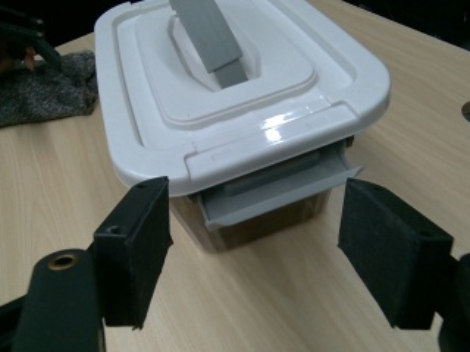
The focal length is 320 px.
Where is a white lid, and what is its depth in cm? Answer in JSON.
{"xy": [196, 132], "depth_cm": 18.3}
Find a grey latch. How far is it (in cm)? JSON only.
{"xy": [210, 34], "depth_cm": 20.1}
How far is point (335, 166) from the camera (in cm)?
18.4
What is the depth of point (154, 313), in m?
0.250
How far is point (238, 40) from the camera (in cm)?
23.3
